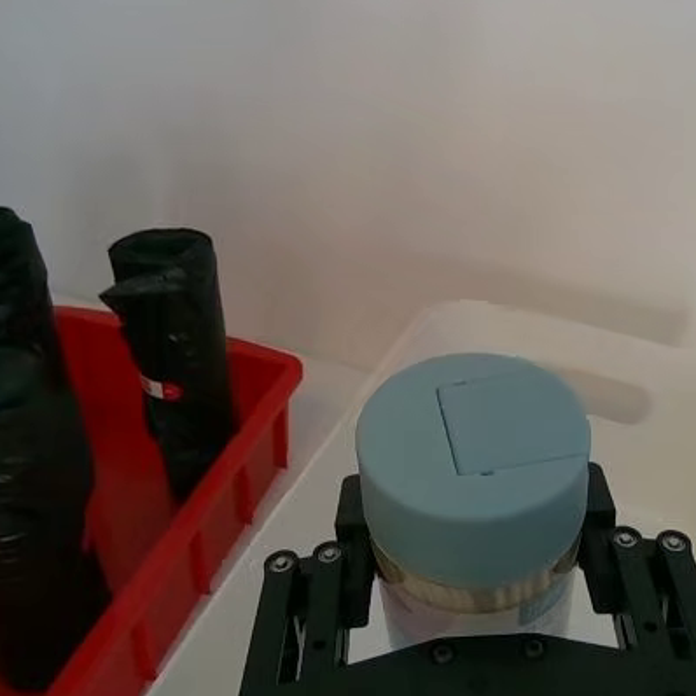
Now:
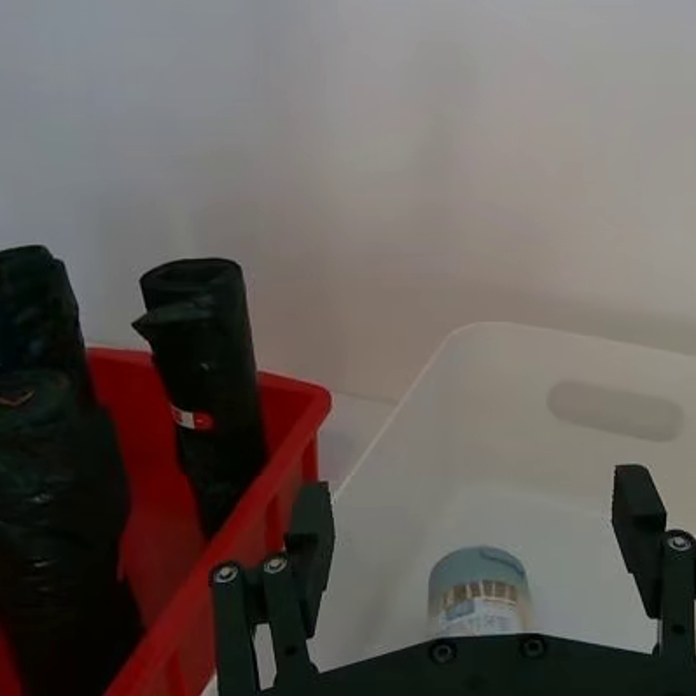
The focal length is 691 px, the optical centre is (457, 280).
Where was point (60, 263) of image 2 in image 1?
[27, 225]
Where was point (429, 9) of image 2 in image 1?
out of view
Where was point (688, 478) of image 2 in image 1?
[651, 461]
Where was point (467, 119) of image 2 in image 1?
[451, 92]
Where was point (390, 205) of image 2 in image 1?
[370, 174]
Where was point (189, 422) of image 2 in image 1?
[158, 392]
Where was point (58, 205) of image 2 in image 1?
[28, 156]
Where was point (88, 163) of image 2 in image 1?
[59, 114]
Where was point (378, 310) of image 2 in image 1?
[354, 278]
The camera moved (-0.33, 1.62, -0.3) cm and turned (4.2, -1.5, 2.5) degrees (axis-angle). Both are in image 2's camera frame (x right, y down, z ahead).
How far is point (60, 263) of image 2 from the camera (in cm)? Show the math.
Match in image 1: (27, 225)
Lens distortion: small
With the camera's turn undone = (27, 225) rotated by (-4.2, 1.5, -2.5) degrees = (52, 294)
Shift in y = 294 - 263 = 31 px
Pixels from centre = 294 - 280 = 14 px
Depth = (focal length * move down - pixels from centre * move ahead) / shift = (691 * 1.62 - 14 * (-0.3)) / 31 = (1119.42 - (-4.2)) / 31 = 1123.62 / 31 = 36.2 cm
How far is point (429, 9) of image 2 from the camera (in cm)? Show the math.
Match in image 1: out of view, so can't triangulate
Estimated depth ≈ 39.6 cm
